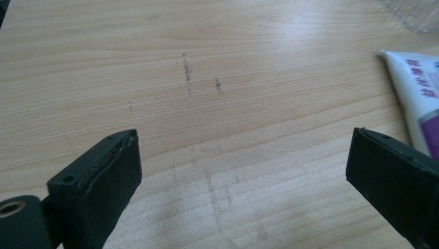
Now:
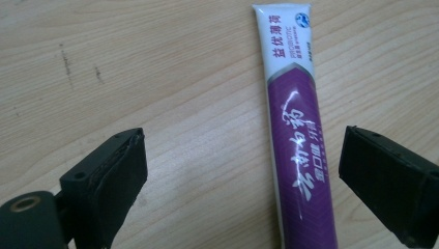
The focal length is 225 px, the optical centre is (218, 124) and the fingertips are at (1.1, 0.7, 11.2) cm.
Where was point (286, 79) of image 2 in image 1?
out of view
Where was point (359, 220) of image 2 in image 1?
out of view
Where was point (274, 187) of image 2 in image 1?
out of view
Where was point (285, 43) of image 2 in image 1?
[432, 85]
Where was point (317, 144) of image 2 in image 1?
out of view
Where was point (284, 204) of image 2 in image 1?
out of view
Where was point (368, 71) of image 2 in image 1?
out of view
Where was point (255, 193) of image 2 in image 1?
out of view
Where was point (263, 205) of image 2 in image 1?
out of view
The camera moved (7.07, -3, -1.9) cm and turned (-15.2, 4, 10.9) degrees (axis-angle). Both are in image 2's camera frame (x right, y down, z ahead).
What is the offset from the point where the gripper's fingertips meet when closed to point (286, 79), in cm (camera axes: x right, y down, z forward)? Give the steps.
In image 1: out of view, so can't triangulate
Estimated depth ≈ 14.5 cm
Right of the camera = (x − centre x) × depth / focal length = (286 − 218) × 14.5 / 225 = 4.4 cm
Down from the camera = (y − centre y) × depth / focal length = (79 − 124) × 14.5 / 225 = -2.9 cm
Offset = (right, down, depth) − fingertips = (4.4, -2.9, 14.5) − (1.1, 0.7, 11.2) = (3.3, -3.6, 3.3) cm
Between the fingers? no
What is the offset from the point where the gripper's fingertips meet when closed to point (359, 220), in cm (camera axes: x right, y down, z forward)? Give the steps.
In image 1: out of view, so can't triangulate
Estimated depth ≈ 14.0 cm
Right of the camera ≈ 8.9 cm
Down from the camera ≈ 6.1 cm
Offset = (right, down, depth) − fingertips = (8.9, 6.1, 14.0) − (1.1, 0.7, 11.2) = (7.8, 5.4, 2.8) cm
Between the fingers? no
